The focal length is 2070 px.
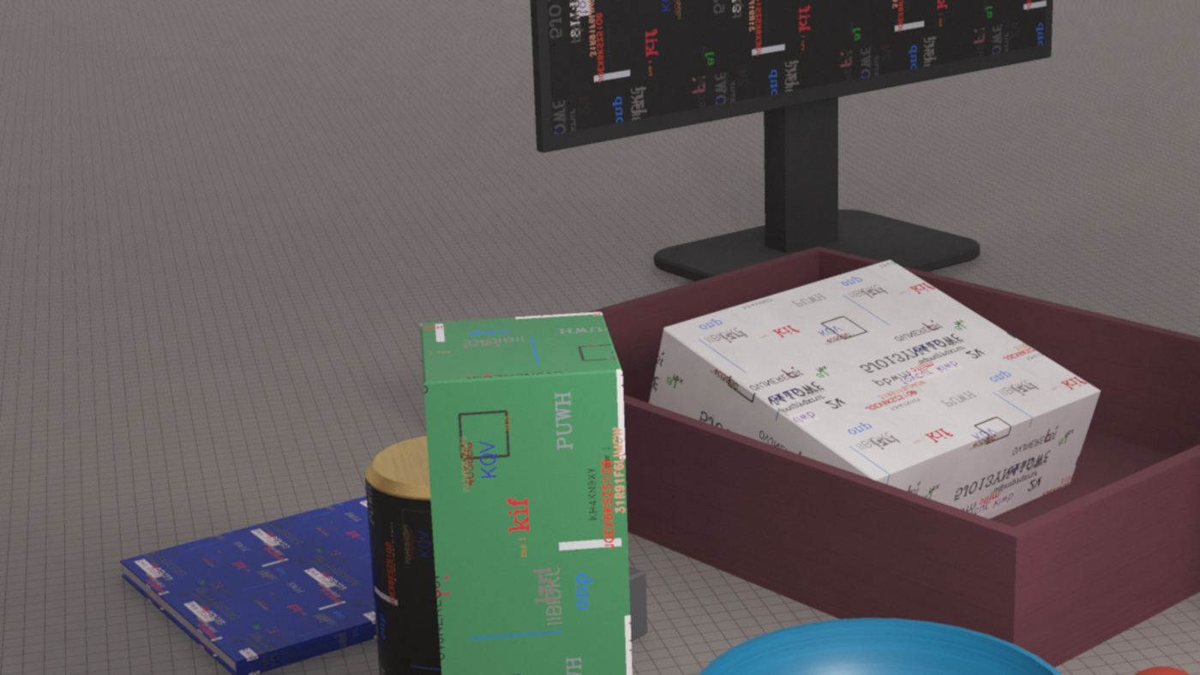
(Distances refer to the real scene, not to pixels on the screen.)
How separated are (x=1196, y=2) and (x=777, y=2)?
1436 mm

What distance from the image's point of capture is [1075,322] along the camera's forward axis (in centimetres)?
123.2

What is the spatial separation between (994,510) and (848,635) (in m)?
0.24

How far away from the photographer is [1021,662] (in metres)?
0.87

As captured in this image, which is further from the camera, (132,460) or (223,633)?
(132,460)

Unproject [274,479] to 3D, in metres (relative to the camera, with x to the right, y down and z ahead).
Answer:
(-0.192, 0.084, 1.221)

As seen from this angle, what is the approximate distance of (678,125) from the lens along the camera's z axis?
4.976ft

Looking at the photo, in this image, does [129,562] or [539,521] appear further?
[129,562]

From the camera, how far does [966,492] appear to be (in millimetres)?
1088

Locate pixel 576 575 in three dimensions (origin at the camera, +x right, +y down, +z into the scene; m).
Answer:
(-0.009, 0.089, 0.776)

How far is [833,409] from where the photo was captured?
1.07 m

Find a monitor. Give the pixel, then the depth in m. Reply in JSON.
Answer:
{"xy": [780, 75], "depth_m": 1.564}

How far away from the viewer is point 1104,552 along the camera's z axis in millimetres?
965

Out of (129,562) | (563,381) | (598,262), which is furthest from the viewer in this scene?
(598,262)

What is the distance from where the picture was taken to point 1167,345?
118.6cm

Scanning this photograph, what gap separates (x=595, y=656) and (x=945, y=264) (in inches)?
34.43

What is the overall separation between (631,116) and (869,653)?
2.168ft

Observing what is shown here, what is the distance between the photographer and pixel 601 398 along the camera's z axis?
75.6 centimetres
